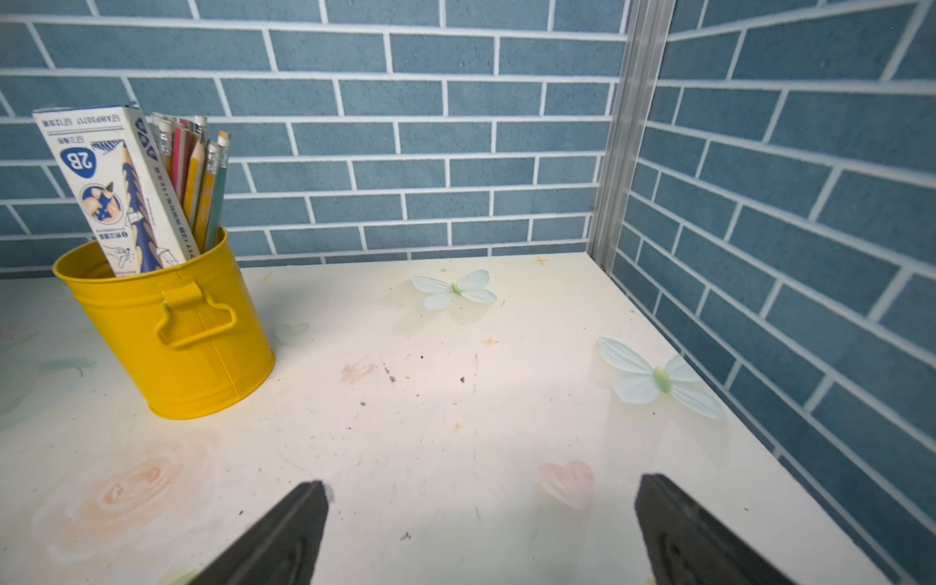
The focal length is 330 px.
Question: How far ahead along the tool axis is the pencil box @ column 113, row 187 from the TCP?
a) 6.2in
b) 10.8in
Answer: a

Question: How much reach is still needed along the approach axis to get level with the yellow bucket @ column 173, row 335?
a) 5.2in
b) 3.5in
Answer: a

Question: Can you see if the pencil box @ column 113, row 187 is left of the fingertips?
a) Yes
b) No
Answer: a

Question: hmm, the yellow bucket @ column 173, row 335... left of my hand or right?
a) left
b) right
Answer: a

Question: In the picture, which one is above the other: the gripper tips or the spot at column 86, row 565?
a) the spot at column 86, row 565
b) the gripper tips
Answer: b

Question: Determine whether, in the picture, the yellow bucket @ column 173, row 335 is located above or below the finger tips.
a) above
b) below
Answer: a

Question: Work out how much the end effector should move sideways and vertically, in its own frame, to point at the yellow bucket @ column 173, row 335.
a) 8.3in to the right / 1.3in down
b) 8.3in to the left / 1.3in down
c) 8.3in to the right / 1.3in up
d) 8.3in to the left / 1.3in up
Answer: b

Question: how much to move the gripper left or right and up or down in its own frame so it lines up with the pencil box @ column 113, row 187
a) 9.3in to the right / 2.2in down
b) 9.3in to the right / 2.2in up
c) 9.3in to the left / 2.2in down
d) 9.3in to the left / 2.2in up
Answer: d

